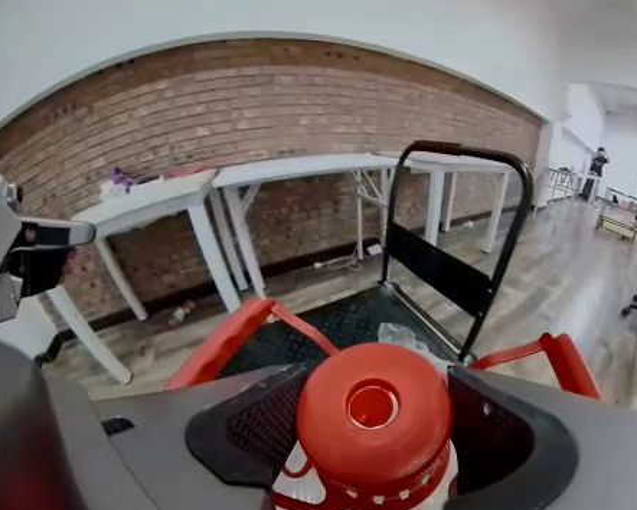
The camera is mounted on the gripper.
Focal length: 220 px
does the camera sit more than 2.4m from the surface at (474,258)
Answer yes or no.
no
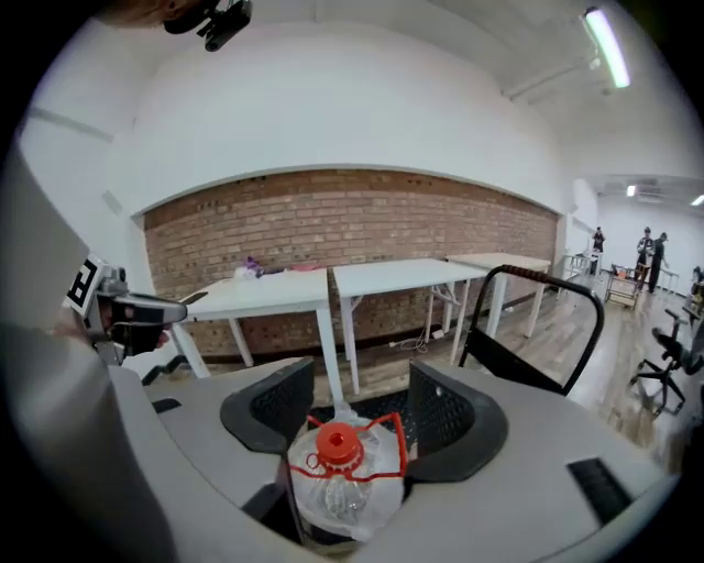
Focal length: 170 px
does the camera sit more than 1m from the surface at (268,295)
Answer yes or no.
no
